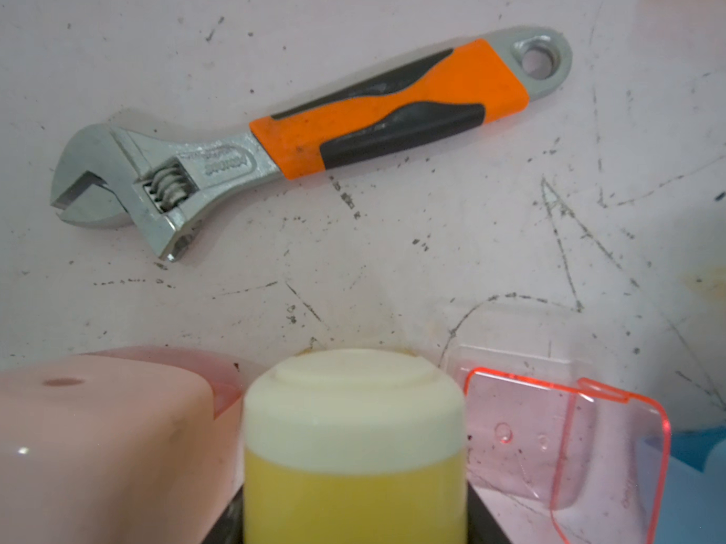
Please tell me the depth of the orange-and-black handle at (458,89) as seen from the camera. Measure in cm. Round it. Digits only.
13
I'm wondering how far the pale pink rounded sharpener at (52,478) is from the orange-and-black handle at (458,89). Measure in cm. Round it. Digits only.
15
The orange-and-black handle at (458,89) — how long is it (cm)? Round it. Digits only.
12
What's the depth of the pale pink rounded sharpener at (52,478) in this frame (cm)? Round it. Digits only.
7
